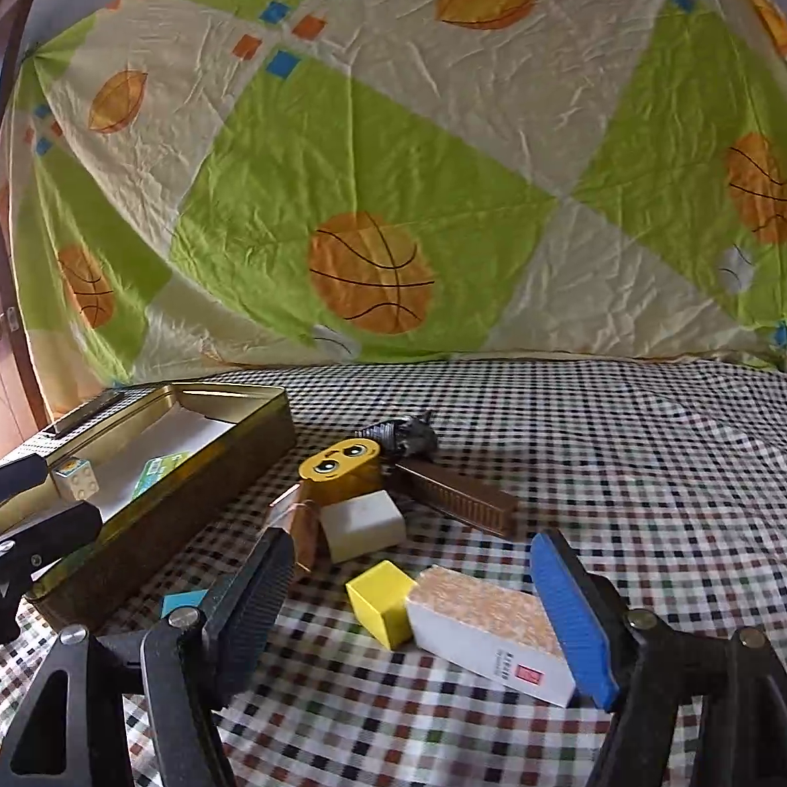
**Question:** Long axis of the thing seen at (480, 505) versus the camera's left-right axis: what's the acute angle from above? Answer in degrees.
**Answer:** Approximately 44 deg.

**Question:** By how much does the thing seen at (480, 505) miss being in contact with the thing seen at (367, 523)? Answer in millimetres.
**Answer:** Approximately 23mm.

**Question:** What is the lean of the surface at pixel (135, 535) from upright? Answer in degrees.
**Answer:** Approximately 0 deg.

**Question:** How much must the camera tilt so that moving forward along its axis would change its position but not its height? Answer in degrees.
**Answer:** Approximately 22 deg.

